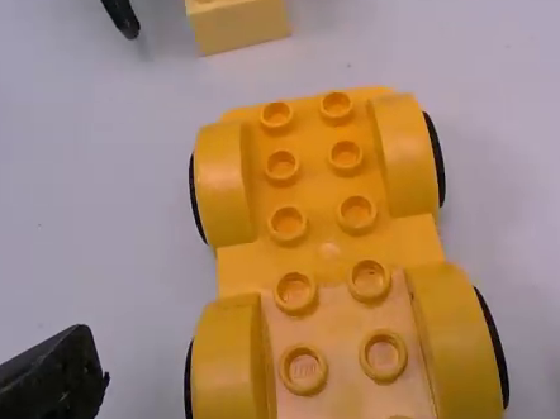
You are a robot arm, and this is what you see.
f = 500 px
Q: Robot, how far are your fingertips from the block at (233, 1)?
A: 119 millimeters
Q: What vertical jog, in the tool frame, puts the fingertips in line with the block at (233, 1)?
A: 51 millimeters up
